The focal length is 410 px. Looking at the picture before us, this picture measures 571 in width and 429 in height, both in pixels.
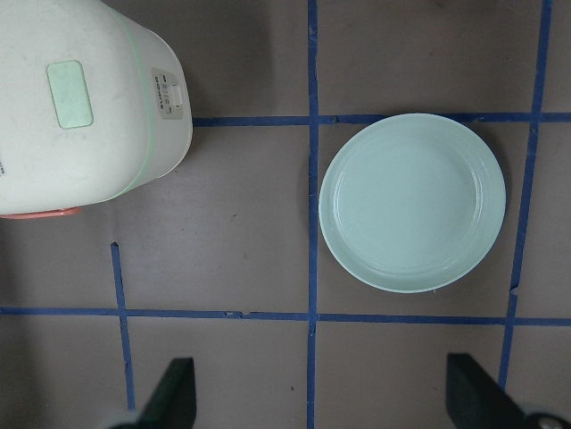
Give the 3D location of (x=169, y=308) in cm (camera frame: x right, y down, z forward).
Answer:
(-15.6, 12.5, 53.0)

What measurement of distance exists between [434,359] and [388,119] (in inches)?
12.05

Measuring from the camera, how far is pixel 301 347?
1.736 feet

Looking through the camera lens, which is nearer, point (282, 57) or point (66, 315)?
point (282, 57)

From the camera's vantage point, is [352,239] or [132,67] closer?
[132,67]

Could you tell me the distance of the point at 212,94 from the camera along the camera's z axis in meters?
0.465

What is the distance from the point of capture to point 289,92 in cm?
45.8

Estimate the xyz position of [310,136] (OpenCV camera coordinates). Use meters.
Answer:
(0.023, -0.085, 0.467)

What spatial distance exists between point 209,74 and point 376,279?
0.301m

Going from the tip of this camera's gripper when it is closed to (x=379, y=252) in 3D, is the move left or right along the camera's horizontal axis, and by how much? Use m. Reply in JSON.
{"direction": "right", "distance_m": 0.093}

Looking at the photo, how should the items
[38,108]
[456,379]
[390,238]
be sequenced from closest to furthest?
[456,379]
[38,108]
[390,238]

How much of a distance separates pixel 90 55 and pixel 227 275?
0.301 metres

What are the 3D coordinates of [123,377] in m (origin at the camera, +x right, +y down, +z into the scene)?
(-0.228, 0.225, 0.560)

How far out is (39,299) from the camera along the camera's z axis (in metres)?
0.542

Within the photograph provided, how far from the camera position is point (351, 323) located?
516mm

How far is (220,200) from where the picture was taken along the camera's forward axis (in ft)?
1.617

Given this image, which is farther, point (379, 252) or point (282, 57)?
point (379, 252)

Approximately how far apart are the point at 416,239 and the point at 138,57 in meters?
0.342

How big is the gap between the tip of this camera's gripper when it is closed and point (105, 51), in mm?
258

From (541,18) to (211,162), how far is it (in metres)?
0.383

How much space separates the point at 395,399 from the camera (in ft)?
1.760

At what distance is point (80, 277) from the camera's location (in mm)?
530

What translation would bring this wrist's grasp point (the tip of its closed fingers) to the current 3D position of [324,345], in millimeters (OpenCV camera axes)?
(32, 110, 366)

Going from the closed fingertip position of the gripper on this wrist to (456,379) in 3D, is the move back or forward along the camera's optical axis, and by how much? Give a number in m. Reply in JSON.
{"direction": "back", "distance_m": 0.020}

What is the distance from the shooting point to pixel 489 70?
43.7 cm

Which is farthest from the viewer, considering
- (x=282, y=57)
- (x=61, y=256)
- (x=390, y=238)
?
(x=61, y=256)

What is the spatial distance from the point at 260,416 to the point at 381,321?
21.3cm
